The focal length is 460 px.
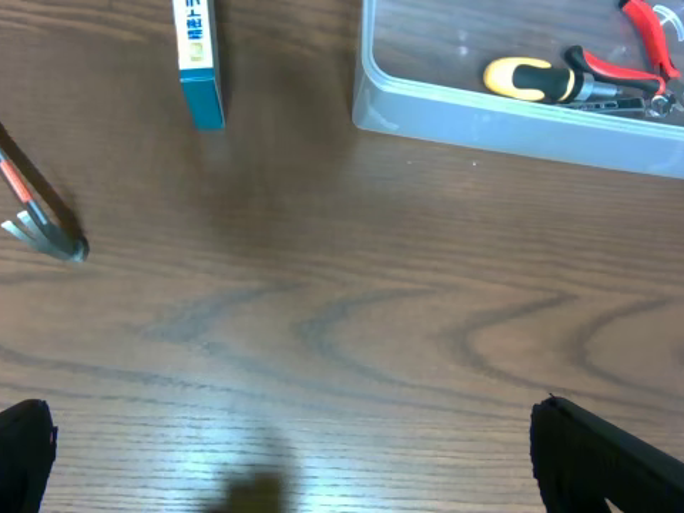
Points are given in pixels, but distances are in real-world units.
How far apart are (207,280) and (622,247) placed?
332 mm

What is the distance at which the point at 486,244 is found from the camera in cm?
37.3

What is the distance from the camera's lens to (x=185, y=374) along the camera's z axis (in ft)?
1.055

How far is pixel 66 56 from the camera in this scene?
0.331m

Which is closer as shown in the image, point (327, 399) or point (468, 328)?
point (327, 399)

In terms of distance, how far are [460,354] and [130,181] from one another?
0.915 feet

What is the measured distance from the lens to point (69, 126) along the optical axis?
32.5cm

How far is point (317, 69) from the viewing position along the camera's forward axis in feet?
1.195

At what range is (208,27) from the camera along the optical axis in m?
0.272

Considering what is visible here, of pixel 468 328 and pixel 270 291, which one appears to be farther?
pixel 468 328

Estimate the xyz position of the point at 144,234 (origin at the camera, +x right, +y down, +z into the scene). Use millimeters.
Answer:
(-144, -16, 327)

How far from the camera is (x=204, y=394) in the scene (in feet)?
1.058

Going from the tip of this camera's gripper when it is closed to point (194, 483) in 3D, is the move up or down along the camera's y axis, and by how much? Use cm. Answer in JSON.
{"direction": "down", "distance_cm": 12.5}

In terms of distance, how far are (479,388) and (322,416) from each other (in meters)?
0.121

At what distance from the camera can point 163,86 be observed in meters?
0.341

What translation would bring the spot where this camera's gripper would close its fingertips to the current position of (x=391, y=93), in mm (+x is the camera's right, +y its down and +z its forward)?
(37, -131, 183)

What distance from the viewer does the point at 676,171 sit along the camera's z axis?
1.281 feet

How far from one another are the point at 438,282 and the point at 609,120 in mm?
152

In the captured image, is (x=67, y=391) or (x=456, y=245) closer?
(x=67, y=391)

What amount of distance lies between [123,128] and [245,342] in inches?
7.21

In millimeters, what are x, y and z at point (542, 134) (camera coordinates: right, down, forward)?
(135, -82, 323)

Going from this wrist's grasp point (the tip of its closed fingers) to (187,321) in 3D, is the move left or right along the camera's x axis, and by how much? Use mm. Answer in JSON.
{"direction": "left", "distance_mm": 103}

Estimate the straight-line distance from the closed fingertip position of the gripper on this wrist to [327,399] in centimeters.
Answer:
25.3

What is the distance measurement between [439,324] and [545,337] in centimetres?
8.6

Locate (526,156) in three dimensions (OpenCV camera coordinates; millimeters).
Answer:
(147, -81, 383)
